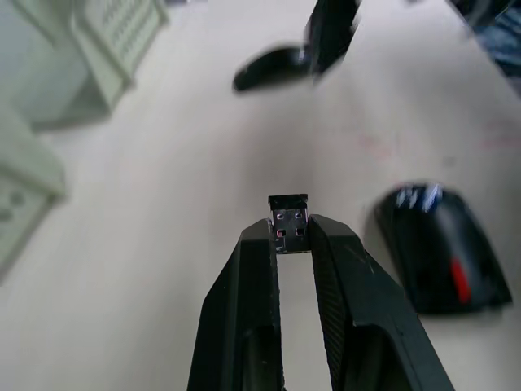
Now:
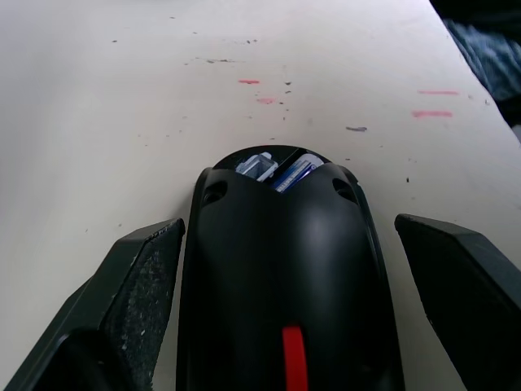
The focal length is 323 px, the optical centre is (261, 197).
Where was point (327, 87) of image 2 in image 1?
[422, 134]
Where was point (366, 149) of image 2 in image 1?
[457, 170]
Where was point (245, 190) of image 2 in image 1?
[406, 206]
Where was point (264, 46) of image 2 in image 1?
[372, 112]
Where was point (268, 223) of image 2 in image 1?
[424, 219]
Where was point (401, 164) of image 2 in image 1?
[481, 175]
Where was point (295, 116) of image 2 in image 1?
[409, 157]
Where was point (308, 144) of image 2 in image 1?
[422, 173]
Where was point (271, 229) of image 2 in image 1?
[427, 222]
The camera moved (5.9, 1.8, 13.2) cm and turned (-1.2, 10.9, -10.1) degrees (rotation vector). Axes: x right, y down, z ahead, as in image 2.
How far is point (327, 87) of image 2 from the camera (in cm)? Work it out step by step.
In image 1: (422, 134)
Lens distortion: small
Without the rotation = (422, 134) rotated by (1.2, -10.9, 10.1) degrees = (360, 154)
Parallax in y = 154 − 87 = 67 px
Pixels from centre = 154 − 197 = -43 px
Depth = (focal length × move down − pixels from centre × move ahead) ÷ parallax = (323 × 1.8 − (-43) × 13.2) ÷ 67 = (581.4 − (-567.6)) ÷ 67 = 1149 ÷ 67 = 17.1 cm
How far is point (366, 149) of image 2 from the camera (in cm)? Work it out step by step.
In image 1: (457, 170)
Lens distortion: small
Without the rotation = (457, 170) rotated by (1.2, -10.9, 10.1) degrees = (383, 193)
Parallax in y = 193 − 149 = 44 px
Pixels from centre = 193 − 197 = -4 px
Depth = (focal length × move down − pixels from centre × move ahead) ÷ parallax = (323 × 1.8 − (-4) × 13.2) ÷ 44 = (581.4 − (-52.8)) ÷ 44 = 634.2 ÷ 44 = 14.4 cm
